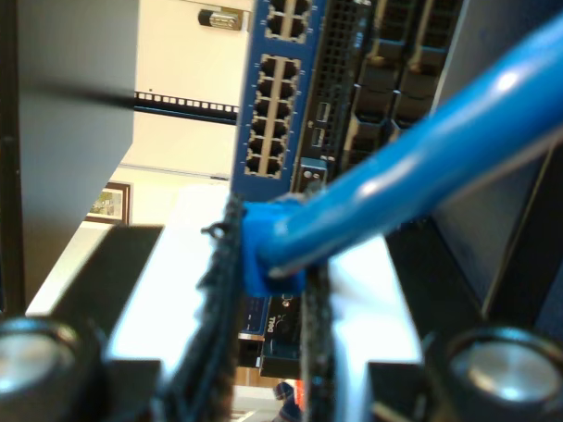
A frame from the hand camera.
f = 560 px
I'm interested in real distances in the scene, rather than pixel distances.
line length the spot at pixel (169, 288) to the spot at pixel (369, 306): 1.1 in
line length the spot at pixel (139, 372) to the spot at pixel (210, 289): 0.7 in
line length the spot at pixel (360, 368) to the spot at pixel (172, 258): 1.3 in
